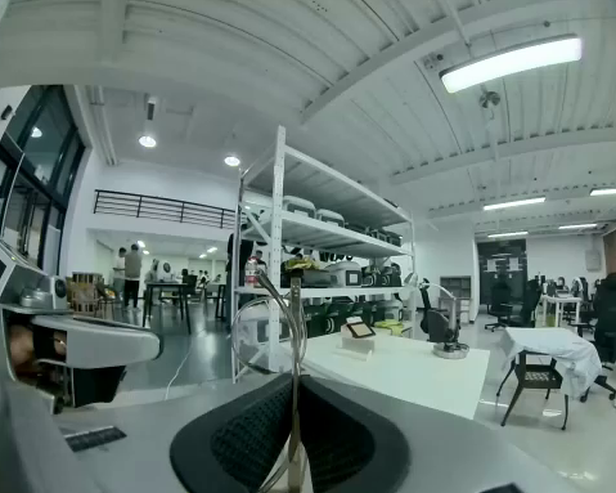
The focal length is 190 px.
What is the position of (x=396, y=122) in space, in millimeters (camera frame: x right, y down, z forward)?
(1035, -1473, 2043)

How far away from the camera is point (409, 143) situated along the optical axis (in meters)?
2.357

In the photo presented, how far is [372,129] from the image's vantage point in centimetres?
220.3

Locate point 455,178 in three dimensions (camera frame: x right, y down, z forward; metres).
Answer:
(2.574, -1.261, 2.937)

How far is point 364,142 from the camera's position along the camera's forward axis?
245.2cm

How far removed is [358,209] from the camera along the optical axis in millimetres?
2026

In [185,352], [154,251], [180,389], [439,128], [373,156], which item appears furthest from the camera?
[154,251]

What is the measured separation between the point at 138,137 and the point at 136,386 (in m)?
4.771

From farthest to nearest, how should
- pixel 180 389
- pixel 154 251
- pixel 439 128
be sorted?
1. pixel 154 251
2. pixel 439 128
3. pixel 180 389

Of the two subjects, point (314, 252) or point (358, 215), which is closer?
point (314, 252)

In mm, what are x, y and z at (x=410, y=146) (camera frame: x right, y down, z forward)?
(1396, -1400, 2409)

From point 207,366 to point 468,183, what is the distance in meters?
4.738

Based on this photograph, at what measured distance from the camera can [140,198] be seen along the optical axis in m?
4.690

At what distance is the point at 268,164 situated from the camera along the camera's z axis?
122.9cm

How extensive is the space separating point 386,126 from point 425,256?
3.880 m

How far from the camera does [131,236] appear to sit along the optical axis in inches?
176.08

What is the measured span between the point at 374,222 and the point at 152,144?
15.587 feet

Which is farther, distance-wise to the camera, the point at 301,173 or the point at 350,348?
the point at 301,173

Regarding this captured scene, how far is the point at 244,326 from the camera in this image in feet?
3.563

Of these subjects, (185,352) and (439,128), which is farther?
(439,128)

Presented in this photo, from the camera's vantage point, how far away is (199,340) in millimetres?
2094

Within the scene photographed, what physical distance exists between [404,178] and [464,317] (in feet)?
12.576

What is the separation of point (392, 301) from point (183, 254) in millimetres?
5806
